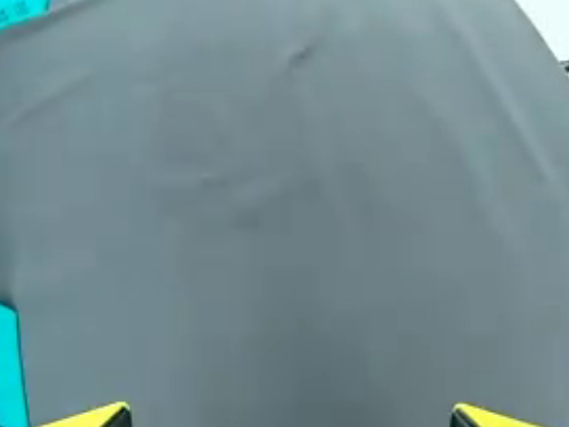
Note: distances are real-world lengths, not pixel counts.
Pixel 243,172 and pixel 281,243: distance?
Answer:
0.074m
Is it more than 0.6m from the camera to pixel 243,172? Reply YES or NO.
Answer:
NO
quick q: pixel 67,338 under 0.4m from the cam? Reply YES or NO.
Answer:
YES
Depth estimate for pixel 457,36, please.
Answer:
0.483m
